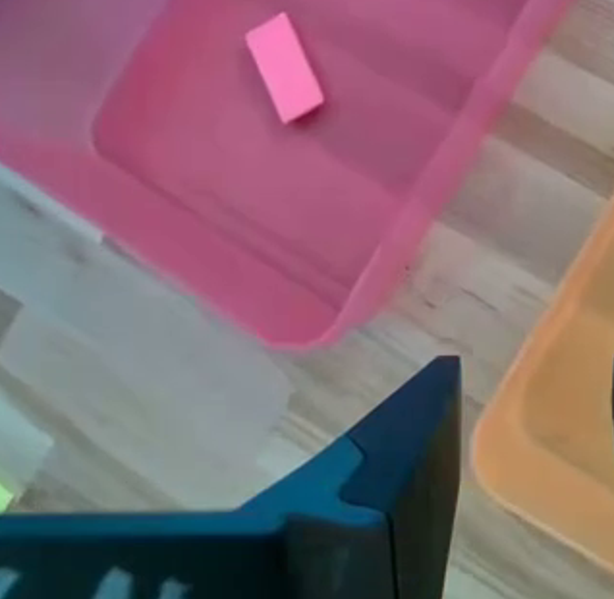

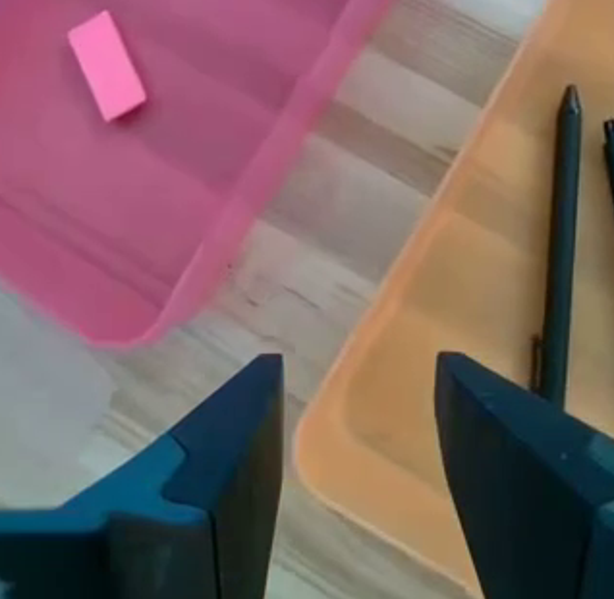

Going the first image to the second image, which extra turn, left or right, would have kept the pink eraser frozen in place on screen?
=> left
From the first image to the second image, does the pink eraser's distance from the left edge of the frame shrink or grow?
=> shrink
